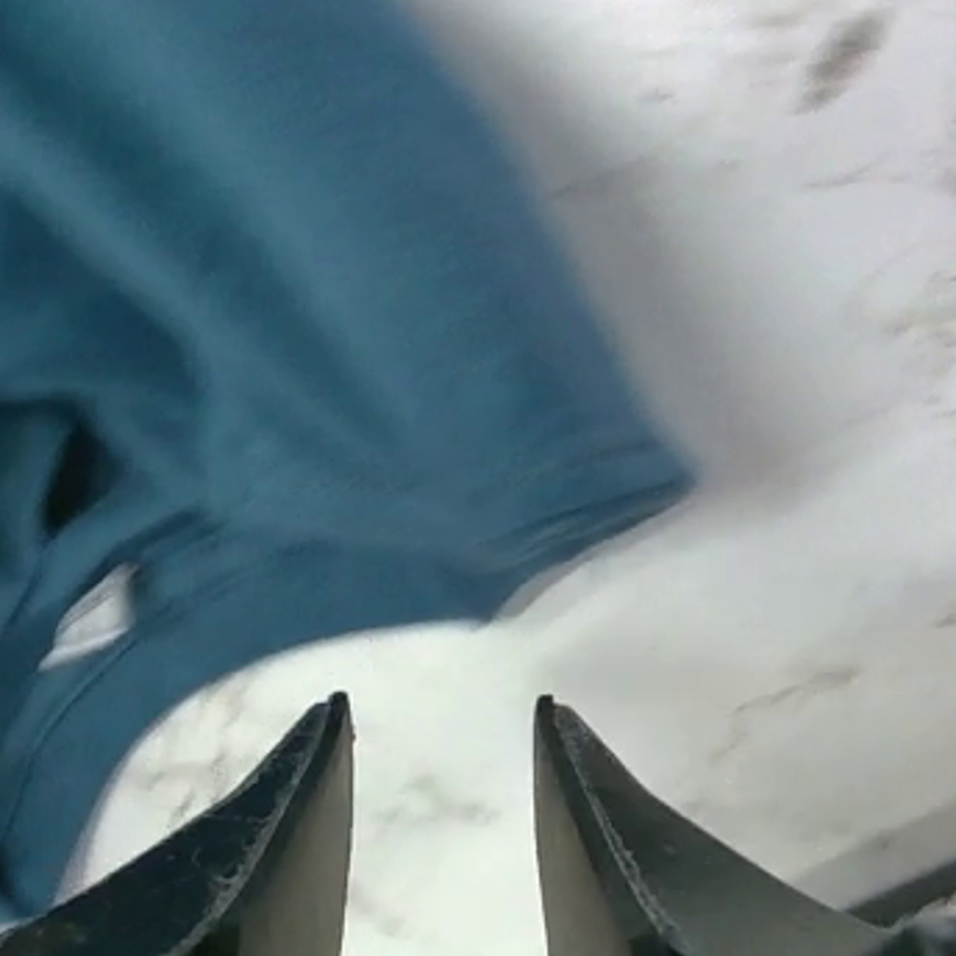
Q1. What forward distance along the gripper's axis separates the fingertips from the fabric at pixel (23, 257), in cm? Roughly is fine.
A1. 8 centimetres

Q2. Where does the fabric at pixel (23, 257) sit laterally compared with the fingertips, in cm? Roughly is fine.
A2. left: 7 centimetres

